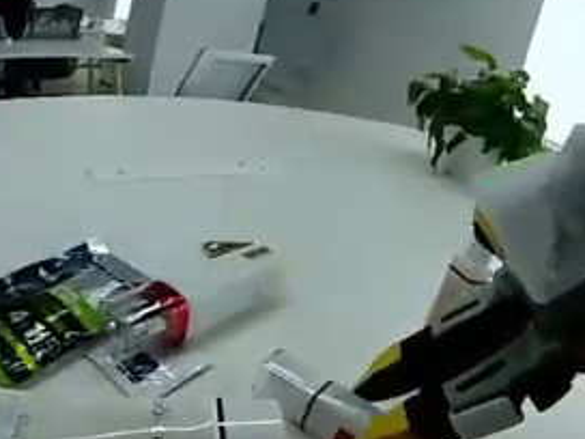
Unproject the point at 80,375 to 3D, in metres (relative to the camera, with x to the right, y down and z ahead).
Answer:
(-0.136, 0.094, 0.254)

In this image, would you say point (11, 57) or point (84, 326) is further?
point (11, 57)

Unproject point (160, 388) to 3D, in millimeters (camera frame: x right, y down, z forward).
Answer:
(-84, 103, 261)

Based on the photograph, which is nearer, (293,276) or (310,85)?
(293,276)

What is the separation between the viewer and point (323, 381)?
10.38 inches

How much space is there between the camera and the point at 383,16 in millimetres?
3026

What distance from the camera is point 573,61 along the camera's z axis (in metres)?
2.132

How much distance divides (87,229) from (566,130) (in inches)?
100.46

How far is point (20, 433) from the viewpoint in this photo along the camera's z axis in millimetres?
185

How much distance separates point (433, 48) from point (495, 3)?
536 millimetres

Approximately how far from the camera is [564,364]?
0.557ft

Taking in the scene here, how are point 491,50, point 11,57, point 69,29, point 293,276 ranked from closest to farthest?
point 293,276, point 11,57, point 491,50, point 69,29

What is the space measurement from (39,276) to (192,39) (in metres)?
2.788

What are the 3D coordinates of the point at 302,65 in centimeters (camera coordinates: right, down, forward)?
(7.6, -127.8, 361.6)

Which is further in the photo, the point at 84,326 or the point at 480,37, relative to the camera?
the point at 480,37

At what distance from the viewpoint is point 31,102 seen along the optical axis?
0.909 meters

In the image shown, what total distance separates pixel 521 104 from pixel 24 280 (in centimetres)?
108.0

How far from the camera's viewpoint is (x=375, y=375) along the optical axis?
259 mm

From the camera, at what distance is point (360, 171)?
34.67 inches

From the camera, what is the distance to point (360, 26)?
3.176 metres

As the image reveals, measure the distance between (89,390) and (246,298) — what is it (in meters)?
0.142

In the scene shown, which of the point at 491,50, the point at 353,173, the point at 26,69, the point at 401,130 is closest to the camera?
the point at 353,173

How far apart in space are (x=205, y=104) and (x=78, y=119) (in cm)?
42.1
